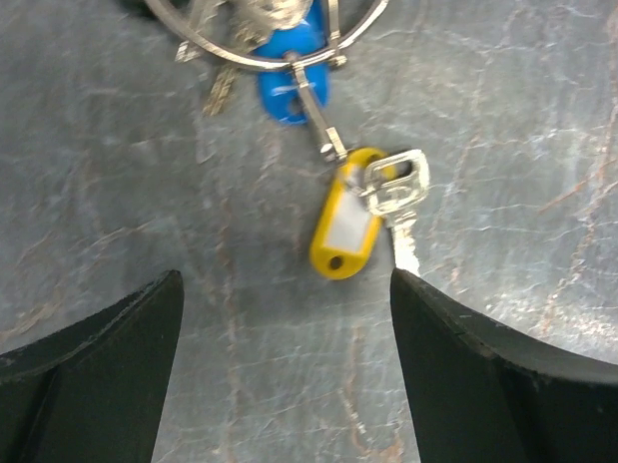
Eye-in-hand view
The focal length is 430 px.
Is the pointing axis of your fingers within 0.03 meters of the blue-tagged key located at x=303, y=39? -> No.
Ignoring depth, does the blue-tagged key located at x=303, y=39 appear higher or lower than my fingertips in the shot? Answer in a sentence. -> In the shot, the blue-tagged key located at x=303, y=39 appears higher than the fingertips.
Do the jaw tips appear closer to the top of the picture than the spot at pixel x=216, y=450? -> Yes.
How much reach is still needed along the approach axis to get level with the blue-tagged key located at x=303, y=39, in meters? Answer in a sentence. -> Measured along the approach axis, the fingertips are short of the blue-tagged key located at x=303, y=39 by 0.048 meters.
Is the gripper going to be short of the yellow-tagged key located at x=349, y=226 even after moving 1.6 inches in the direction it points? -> No.
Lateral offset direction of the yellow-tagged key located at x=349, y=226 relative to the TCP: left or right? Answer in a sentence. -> In this image, the yellow-tagged key located at x=349, y=226 sits on the gripper's right.
